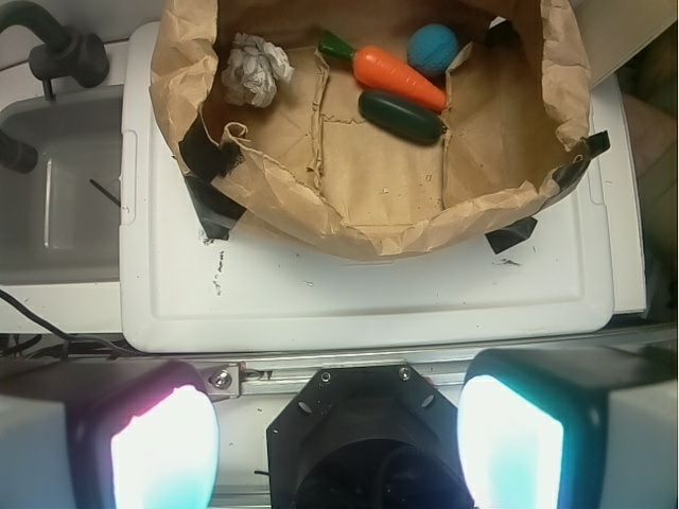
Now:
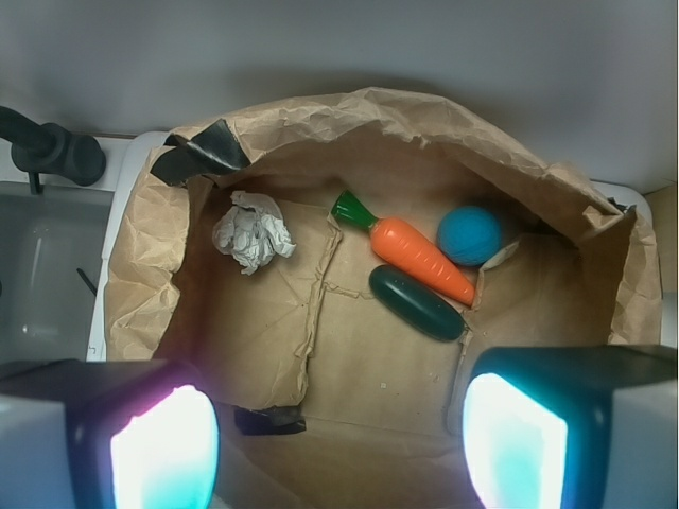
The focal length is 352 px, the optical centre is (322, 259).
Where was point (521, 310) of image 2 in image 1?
[486, 110]
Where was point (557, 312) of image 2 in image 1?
[515, 104]
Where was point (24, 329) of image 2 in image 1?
[46, 243]
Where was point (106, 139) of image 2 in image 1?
[107, 45]
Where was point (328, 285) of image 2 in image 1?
[325, 116]
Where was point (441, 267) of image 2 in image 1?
[414, 79]
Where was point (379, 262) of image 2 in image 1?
[362, 89]
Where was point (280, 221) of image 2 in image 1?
[279, 48]
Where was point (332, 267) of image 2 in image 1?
[325, 101]
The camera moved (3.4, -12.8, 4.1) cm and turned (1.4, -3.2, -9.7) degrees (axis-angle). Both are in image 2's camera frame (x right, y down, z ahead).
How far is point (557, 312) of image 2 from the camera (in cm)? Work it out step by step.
Match in image 1: (515, 104)
Lens distortion: too large to triangulate
Depth ≈ 23.2 cm
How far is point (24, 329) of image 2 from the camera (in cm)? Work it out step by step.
Match in image 1: (46, 243)
Lens distortion: too large to triangulate
Depth ≈ 33.3 cm
